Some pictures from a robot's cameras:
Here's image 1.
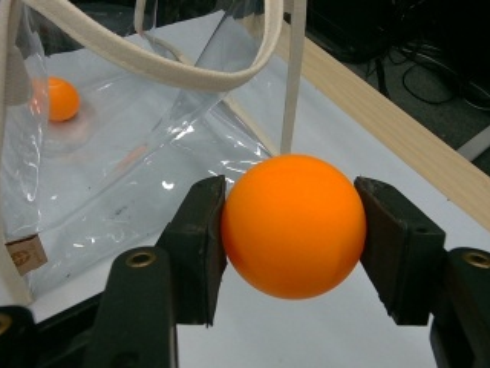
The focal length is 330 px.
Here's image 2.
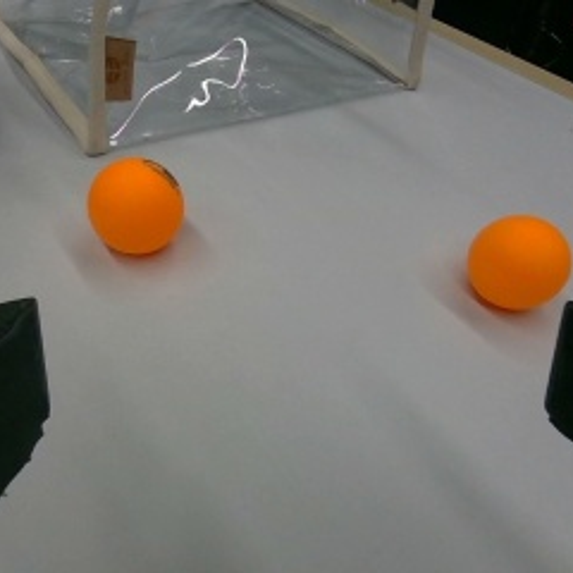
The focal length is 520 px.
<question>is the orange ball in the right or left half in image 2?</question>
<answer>left</answer>
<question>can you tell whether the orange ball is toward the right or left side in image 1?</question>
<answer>left</answer>
